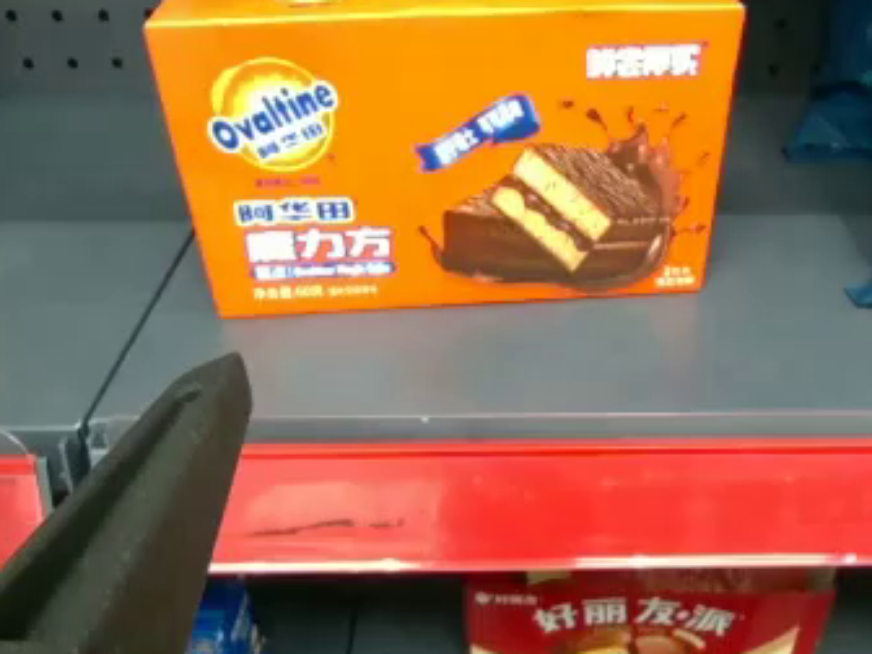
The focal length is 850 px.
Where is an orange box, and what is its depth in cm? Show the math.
Position in the image: (452, 136)
Edge pixels: (175, 152), (722, 138)
Span in the image = sqrt((722 - 175)^2 + (152 - 138)^2) = 547 px
Real span ≈ 17.7 cm
Depth = focal length * real span / span in the image = 850 * 17.7 / 547 = 27.5 cm
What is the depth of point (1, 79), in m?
0.487
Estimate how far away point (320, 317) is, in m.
0.307
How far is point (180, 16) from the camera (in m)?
0.252
